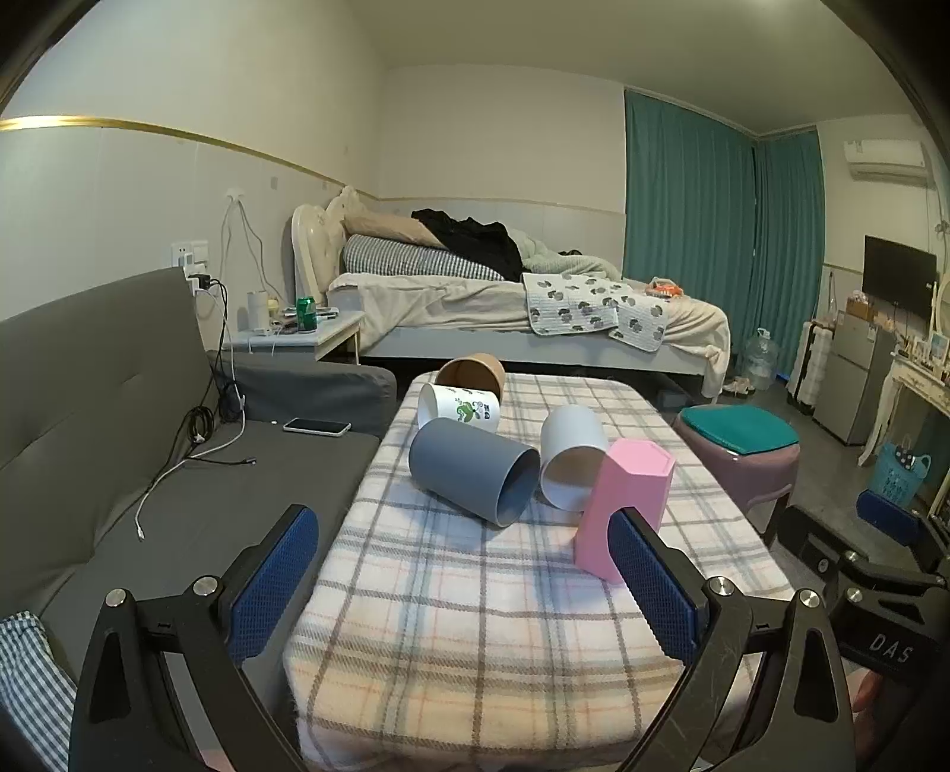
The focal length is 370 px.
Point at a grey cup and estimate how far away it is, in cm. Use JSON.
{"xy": [486, 472], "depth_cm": 27.9}
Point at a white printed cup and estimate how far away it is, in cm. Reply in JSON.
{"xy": [466, 405], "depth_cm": 40.8}
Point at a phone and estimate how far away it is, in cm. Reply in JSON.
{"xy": [301, 424], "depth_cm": 85.9}
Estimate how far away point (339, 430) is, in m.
0.849
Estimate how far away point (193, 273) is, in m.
0.821
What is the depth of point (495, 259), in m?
1.657
